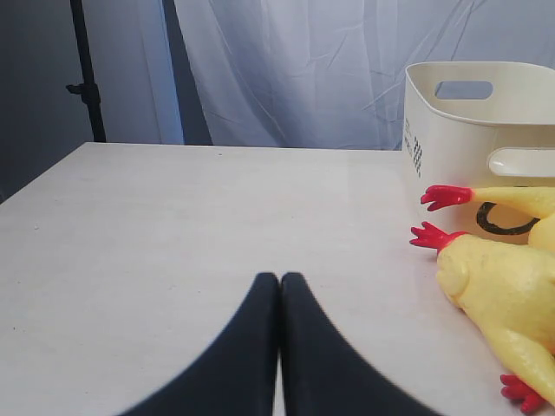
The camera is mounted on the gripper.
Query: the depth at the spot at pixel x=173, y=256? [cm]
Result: 44.9
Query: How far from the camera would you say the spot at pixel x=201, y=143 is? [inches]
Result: 43.1
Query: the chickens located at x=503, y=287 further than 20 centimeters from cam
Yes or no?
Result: yes
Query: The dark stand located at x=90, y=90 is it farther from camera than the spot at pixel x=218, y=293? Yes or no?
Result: yes
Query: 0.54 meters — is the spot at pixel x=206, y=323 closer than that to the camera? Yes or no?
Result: yes
